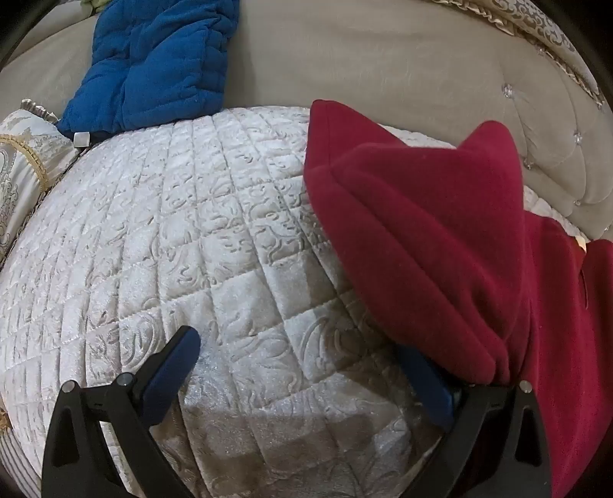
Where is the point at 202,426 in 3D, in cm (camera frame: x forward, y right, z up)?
(7.7, -4.1, -7.2)

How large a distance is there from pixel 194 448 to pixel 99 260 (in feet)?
0.48

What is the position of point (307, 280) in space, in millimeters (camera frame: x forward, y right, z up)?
(124, 6, -10)

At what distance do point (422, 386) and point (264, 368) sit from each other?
6.8cm

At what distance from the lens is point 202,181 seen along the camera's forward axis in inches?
7.05

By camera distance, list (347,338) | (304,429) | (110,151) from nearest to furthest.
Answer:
(304,429) < (347,338) < (110,151)

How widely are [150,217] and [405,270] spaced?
17.5 cm

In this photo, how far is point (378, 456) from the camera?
0.07 m

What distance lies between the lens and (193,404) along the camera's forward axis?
0.274ft

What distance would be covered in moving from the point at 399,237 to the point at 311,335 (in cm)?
5.9

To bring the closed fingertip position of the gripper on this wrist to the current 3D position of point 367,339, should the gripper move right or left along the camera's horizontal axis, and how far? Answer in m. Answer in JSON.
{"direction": "right", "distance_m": 0.034}

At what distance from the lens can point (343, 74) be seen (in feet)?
0.88

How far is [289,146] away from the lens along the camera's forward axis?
21.2 centimetres

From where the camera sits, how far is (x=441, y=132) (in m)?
0.26

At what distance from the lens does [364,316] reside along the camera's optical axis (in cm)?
11.2

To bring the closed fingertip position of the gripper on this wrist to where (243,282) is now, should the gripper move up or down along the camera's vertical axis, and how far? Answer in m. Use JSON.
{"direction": "up", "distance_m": 0.024}

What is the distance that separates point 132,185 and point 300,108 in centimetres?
27.1

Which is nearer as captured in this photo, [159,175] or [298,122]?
[159,175]

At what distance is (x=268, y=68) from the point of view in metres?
0.30

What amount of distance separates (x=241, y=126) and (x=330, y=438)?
0.999 ft

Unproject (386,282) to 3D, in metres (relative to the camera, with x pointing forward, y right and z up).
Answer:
(0.081, 0.033, -0.008)

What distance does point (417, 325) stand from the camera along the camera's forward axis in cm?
7.3

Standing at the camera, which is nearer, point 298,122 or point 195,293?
point 195,293

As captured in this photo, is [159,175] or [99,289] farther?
[159,175]

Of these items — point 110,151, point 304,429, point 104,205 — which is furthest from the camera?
point 110,151

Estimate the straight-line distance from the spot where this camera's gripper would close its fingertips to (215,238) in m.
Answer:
0.07

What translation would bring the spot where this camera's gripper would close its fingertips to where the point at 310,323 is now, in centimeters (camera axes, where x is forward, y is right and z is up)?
(-2.1, 0.7, 0.5)
